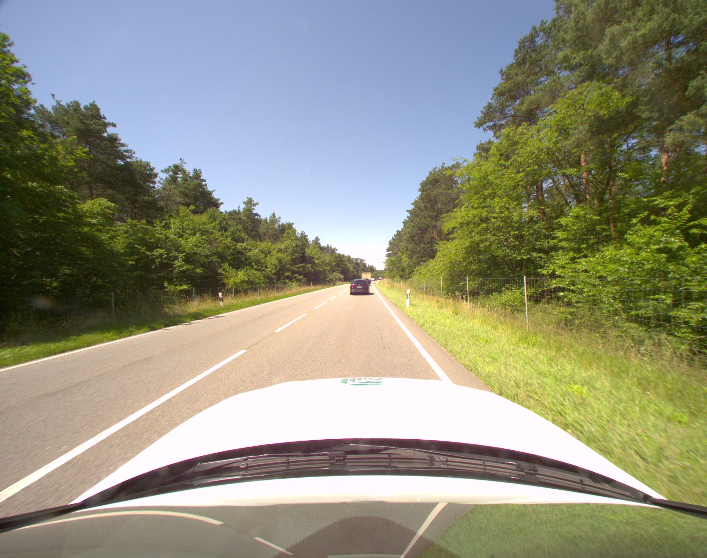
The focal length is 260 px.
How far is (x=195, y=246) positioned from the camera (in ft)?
77.2

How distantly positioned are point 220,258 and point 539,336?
29.9 m

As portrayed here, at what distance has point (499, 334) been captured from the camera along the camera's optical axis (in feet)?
22.3

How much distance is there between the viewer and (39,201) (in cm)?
952

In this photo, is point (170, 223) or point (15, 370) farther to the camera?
point (170, 223)

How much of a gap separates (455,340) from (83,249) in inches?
774

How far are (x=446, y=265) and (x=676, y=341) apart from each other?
49.8 ft

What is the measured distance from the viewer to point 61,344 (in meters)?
6.29

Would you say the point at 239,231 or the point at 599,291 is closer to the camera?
the point at 599,291

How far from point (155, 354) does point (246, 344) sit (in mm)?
1780

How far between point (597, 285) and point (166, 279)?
2753 cm

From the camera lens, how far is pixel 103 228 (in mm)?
13856

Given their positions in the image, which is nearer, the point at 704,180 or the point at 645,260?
the point at 645,260

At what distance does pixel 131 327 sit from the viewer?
28.3 feet

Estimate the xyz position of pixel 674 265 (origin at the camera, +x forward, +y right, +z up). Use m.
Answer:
(6.07, 7.24, 0.28)

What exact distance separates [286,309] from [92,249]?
1093 centimetres

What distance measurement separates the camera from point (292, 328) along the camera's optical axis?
809 centimetres

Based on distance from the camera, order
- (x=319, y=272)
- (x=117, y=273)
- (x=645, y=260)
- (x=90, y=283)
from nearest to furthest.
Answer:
1. (x=645, y=260)
2. (x=90, y=283)
3. (x=117, y=273)
4. (x=319, y=272)

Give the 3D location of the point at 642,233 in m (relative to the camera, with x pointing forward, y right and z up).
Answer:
(7.09, 7.62, 1.16)

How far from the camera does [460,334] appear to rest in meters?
6.59

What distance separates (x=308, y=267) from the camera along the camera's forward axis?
52996mm

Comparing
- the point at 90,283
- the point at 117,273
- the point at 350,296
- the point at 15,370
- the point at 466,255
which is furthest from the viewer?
the point at 350,296

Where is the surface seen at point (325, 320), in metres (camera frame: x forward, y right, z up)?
(9.82, -1.22, -1.57)
